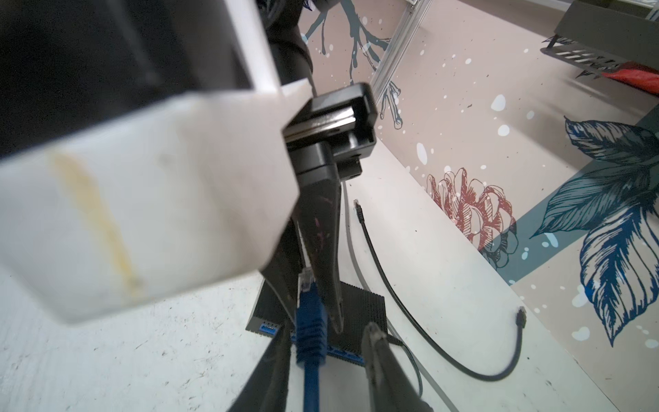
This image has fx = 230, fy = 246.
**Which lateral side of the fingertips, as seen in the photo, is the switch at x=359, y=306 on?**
Right

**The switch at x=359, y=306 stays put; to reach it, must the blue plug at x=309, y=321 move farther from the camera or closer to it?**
Farther

